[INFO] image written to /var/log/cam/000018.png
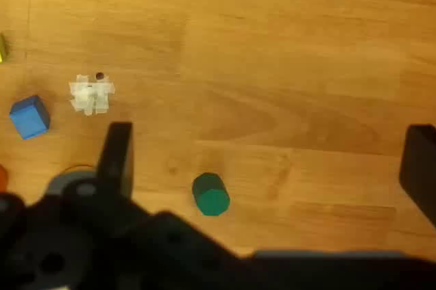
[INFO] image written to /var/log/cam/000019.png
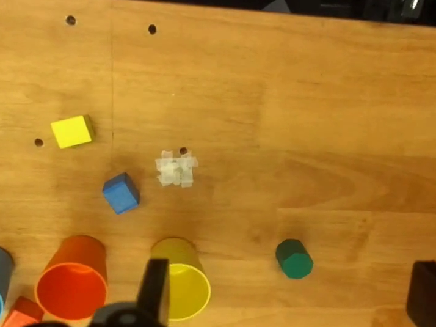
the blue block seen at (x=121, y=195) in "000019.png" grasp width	0.036 metres.
